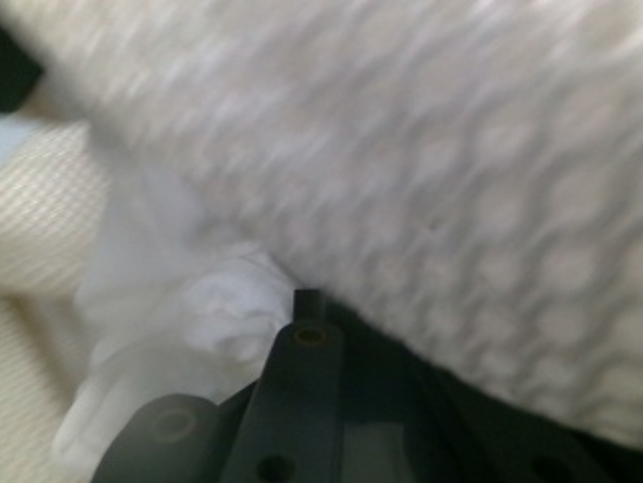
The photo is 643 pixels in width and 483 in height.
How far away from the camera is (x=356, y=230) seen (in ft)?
0.26

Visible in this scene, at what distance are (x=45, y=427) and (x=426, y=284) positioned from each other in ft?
0.32

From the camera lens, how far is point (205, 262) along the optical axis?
10.6cm

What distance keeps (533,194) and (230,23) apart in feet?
0.18

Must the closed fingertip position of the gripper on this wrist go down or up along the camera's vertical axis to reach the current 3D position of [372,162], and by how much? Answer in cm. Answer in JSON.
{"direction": "up", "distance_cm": 2.0}

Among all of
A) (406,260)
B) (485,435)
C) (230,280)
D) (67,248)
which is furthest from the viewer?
(67,248)

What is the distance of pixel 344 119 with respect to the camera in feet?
0.23

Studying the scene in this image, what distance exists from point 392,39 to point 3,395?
14.1cm

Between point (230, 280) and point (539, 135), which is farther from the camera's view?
point (230, 280)

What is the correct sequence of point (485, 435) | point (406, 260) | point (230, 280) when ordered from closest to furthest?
1. point (485, 435)
2. point (406, 260)
3. point (230, 280)

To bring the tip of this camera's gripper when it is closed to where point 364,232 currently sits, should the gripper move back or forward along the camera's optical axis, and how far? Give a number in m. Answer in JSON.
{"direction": "back", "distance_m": 0.033}

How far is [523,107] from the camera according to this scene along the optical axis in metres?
0.06

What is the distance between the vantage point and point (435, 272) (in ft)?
0.25

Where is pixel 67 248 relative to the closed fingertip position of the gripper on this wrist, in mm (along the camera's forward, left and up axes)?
(44, 100, 4)

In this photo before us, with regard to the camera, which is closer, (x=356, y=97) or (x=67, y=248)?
(x=356, y=97)

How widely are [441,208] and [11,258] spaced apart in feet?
0.50

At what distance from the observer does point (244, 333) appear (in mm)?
95

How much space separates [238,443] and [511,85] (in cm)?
5.9

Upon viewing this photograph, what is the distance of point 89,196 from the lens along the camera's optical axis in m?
0.16

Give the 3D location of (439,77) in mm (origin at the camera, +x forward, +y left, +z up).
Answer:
(65, -17, 24)

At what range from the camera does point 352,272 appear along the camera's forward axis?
87mm

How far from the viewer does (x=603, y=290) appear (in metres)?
0.06

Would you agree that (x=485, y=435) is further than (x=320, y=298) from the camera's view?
No

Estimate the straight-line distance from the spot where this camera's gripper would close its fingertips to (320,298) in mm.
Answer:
31

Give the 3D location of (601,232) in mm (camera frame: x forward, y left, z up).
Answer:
(60, -38, 1)

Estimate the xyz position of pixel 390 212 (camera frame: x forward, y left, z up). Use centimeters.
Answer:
(7.5, -1.2, 0.5)

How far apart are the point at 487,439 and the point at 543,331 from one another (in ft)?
0.08
